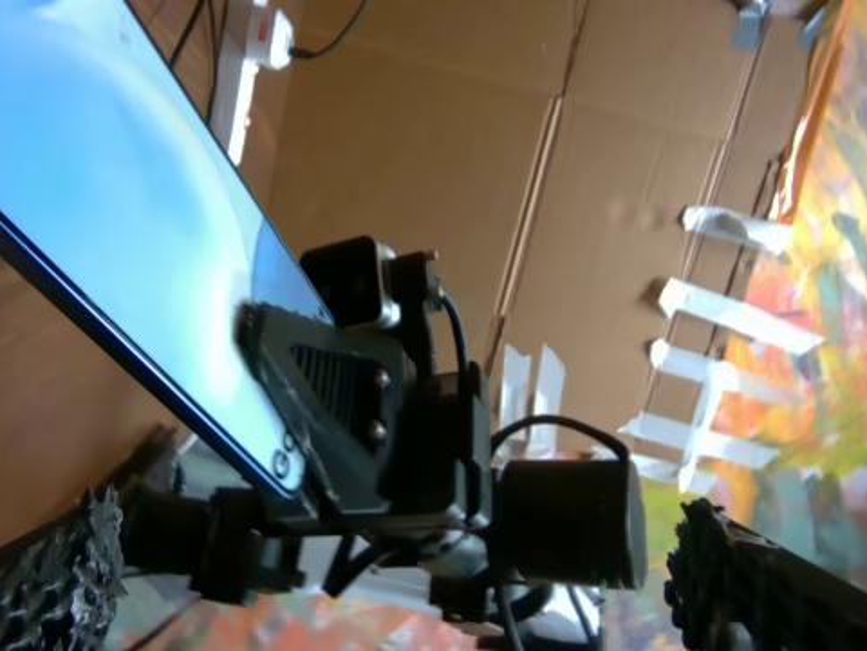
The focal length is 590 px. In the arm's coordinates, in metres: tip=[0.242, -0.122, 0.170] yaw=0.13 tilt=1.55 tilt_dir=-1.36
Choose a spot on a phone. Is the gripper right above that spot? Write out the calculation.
Phone: at (18, 98)
Spot straight below the gripper: left of the image
Error right in the image ≈ 0.047 m
Error up in the image ≈ -0.045 m
Image right, in the arm's axes = (cos(yaw), sin(yaw)) = (cos(0.13), sin(0.13)) = (0.992, 0.130)
Image up, in the arm's axes = (-sin(yaw), cos(yaw)) = (-0.130, 0.992)
Move = error right · image right + error up · image up = 0.047 · (0.992, 0.130) + (-0.045) · (-0.130, 0.992) = (0.052, -0.039) m
New position = tip + move = (0.242, -0.122) + (0.052, -0.039) = (0.294, -0.161) m
Length of the move = √(0.052² + (-0.039)²) = 0.065 m
Lined up (within 0.02 m)? 0.065 ≥ 0.02, so no
